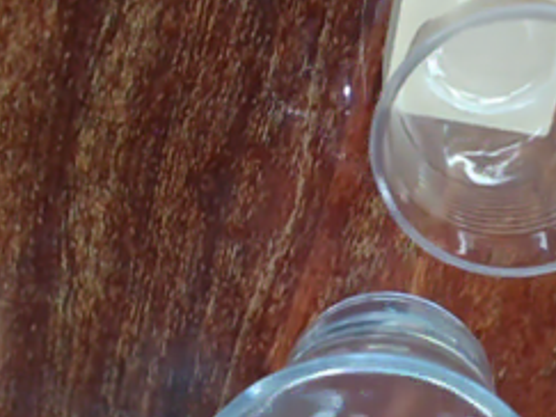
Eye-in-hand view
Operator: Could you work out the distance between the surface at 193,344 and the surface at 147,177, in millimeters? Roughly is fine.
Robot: 86 mm
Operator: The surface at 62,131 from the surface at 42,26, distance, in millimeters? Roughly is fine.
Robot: 45 mm
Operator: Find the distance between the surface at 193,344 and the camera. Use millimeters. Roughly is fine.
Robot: 485 mm
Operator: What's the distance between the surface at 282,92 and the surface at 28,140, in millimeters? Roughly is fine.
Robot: 110 mm
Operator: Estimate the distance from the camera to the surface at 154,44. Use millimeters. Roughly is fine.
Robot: 420 mm
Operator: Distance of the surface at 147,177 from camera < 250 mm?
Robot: no
